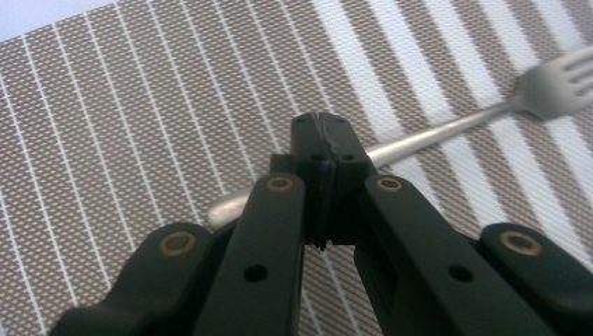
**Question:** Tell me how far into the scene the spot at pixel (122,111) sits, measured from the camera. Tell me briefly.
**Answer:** In this image, the depth of the spot at pixel (122,111) is roughly 4.3 in.

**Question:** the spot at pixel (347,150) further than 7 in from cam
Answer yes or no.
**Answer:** No.

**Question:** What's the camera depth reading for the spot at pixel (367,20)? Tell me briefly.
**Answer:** Seen from the camera, the spot at pixel (367,20) lies at a depth of 4.8 in.

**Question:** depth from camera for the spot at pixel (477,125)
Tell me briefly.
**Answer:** The spot at pixel (477,125) sits 4.6 in from the camera.

